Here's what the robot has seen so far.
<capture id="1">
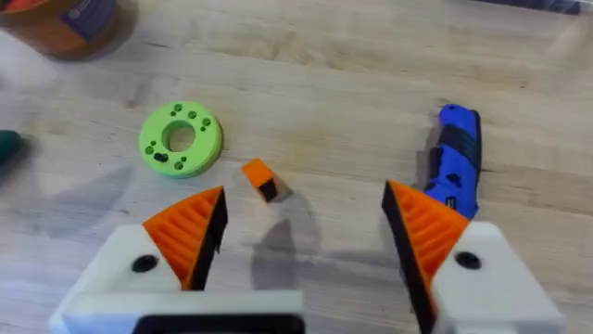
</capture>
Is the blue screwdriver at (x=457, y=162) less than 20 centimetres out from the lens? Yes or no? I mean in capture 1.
No

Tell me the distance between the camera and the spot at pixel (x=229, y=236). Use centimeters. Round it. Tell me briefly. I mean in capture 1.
Maybe 37 centimetres.

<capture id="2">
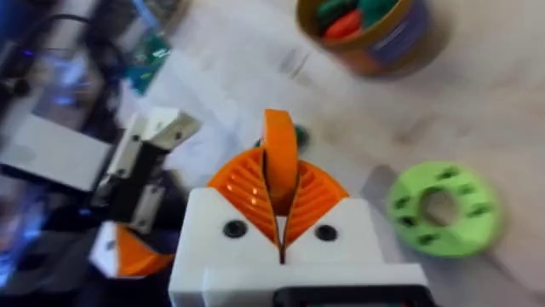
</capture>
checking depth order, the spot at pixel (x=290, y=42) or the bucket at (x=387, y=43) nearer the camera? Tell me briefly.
The bucket at (x=387, y=43) is closest.

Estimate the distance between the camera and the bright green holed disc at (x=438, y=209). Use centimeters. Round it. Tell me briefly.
Looks like 30 centimetres.

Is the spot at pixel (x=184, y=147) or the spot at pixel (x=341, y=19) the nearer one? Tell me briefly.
The spot at pixel (x=341, y=19) is the nearer one.

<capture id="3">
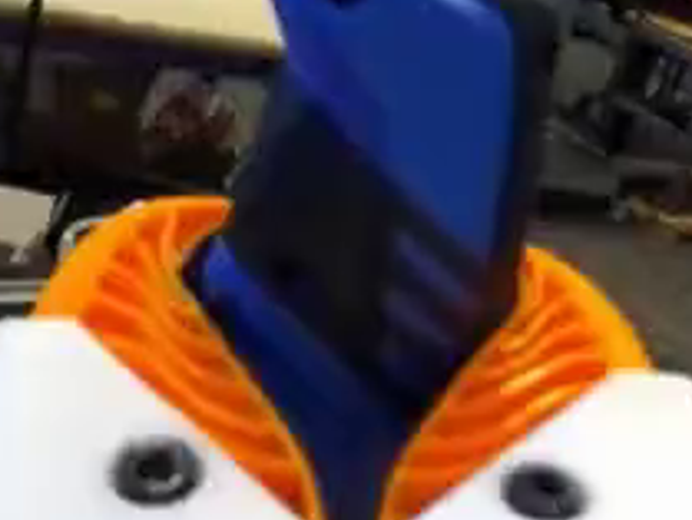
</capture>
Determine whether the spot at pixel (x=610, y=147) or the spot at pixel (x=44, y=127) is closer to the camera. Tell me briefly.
It looks like the spot at pixel (x=44, y=127) is nearer.

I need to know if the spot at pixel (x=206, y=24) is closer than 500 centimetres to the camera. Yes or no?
Yes

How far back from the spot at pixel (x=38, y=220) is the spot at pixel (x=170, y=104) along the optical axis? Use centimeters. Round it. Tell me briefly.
137 centimetres farther.

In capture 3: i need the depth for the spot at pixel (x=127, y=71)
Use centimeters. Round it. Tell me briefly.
I'd estimate 253 centimetres.

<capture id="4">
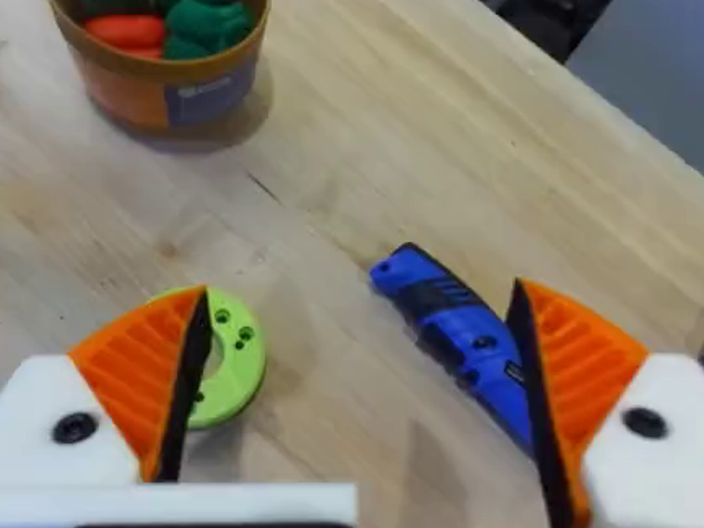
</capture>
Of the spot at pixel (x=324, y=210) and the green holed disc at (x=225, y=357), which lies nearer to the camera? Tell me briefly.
Should be the green holed disc at (x=225, y=357).

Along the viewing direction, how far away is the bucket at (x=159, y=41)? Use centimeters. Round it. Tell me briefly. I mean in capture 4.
It's roughly 40 centimetres from the lens.

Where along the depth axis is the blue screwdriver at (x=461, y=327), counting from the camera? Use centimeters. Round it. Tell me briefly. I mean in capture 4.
Close to 40 centimetres.

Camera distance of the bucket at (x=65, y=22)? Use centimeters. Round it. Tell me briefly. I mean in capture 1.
It's 36 centimetres away.

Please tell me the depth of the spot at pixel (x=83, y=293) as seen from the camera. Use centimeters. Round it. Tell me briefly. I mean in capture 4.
Estimated at 39 centimetres.

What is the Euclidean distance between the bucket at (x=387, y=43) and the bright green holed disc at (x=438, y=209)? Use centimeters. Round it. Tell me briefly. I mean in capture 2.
Around 17 centimetres, point to point.

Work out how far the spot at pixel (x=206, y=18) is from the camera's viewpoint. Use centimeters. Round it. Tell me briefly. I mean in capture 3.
Somewhere near 239 centimetres.

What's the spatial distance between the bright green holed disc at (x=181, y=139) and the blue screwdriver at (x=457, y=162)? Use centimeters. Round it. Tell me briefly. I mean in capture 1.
~31 centimetres

